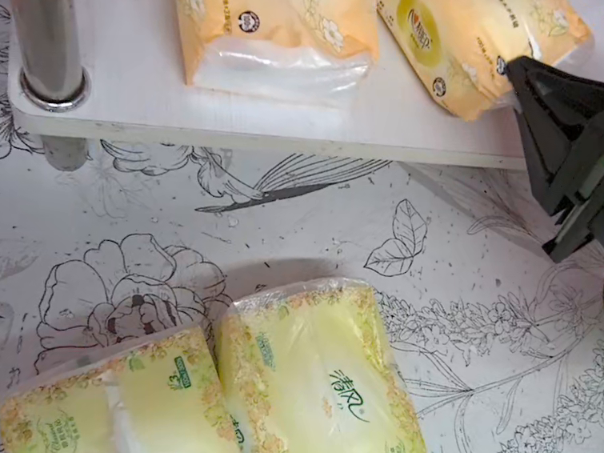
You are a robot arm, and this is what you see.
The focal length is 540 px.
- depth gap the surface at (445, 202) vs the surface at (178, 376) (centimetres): 14
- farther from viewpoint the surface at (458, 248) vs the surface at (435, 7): surface at (458, 248)
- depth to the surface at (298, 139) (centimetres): 31
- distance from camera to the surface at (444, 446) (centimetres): 34
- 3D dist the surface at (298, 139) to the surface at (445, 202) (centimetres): 15
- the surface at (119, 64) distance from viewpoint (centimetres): 30
